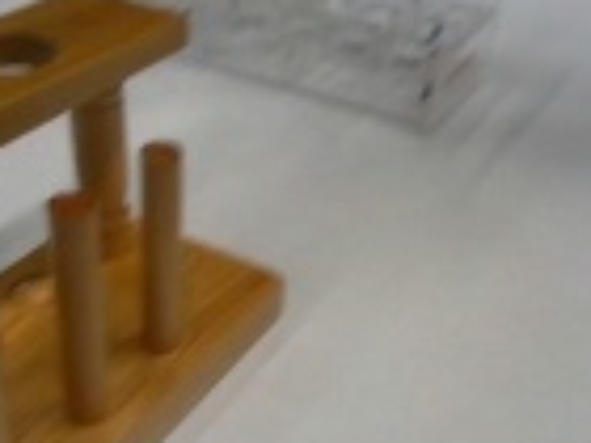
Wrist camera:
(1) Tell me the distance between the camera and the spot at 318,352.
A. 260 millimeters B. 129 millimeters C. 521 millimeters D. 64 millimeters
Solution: A.
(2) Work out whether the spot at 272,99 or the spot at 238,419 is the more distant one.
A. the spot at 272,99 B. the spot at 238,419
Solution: A.
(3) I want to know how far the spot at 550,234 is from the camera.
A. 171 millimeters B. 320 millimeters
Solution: B.
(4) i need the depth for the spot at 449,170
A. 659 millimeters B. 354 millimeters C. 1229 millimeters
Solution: B.
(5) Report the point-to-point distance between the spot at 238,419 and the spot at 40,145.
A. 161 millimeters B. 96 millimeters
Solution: A.
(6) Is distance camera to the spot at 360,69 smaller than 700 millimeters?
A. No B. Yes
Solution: B.
